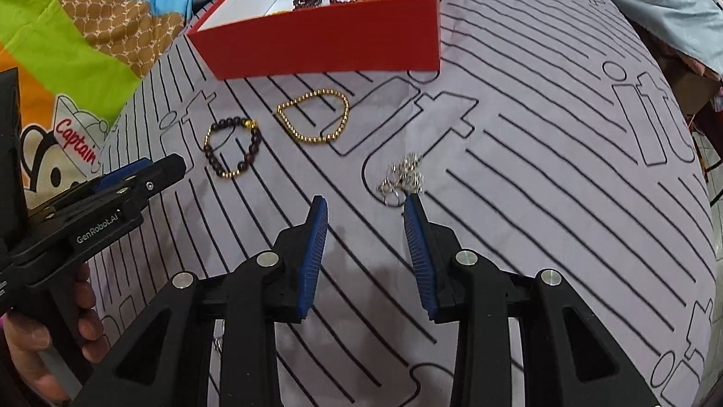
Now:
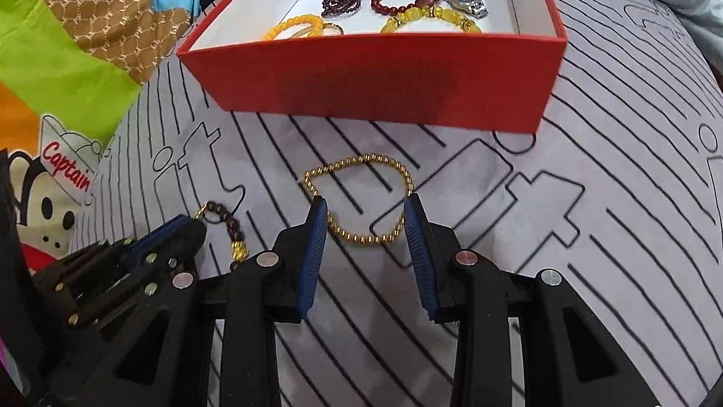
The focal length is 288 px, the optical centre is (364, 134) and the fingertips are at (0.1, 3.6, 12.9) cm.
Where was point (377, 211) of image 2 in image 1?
[325, 123]
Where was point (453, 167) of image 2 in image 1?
[377, 93]
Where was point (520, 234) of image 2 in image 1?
[425, 130]
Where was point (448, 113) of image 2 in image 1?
[376, 62]
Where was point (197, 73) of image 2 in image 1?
[200, 49]
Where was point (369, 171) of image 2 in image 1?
[321, 101]
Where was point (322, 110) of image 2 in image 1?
[291, 70]
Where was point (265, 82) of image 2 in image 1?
[250, 50]
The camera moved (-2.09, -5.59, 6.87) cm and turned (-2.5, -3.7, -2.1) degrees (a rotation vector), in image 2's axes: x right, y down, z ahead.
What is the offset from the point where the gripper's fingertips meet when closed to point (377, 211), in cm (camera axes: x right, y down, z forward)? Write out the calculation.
Match in image 1: (325, 123)
Lens distortion: small
With the camera's turn undone = (325, 123) rotated by (2.5, 3.7, 2.1) degrees = (344, 109)
Parallax in y = 109 − 211 = -102 px
Pixels from centre = 109 − 134 = -25 px
Depth = (focal length × move down − pixels from centre × move ahead) / parallax = (288 × (-5.59) − (-25) × 6.87) / (-102) = (-1609.92 − (-171.75)) / (-102) = -1438.17 / (-102) = 14.1 cm
Right of the camera = (x − centre x) × depth / focal length = (377 − 364) × 14.1 / 288 = 0.6 cm
Down from the camera = (y − centre y) × depth / focal length = (211 − 134) × 14.1 / 288 = 3.8 cm
Offset = (right, down, depth) − fingertips = (0.6, 3.8, 14.1) − (0.1, 3.6, 12.9) = (0.5, 0.2, 1.2) cm
Would closing now pinch that exact spot? maybe
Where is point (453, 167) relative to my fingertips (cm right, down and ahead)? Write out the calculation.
Match in image 1: (377, 93)
Lens distortion: small
With the camera's turn undone = (377, 93) rotated by (2.5, 3.7, 2.1) degrees = (398, 81)
Parallax in y = 81 − 167 = -86 px
Pixels from centre = 81 − 134 = -53 px
Depth = (focal length × move down − pixels from centre × move ahead) / parallax = (288 × (-5.59) − (-53) × 6.87) / (-86) = (-1609.92 − (-364.11)) / (-86) = -1245.81 / (-86) = 14.5 cm
Right of the camera ≈ 4.7 cm
Down from the camera ≈ 1.8 cm
Offset = (right, down, depth) − fingertips = (4.7, 1.8, 14.5) − (0.1, 3.6, 12.9) = (4.6, -1.8, 1.6) cm
Would closing now pinch that exact spot? no
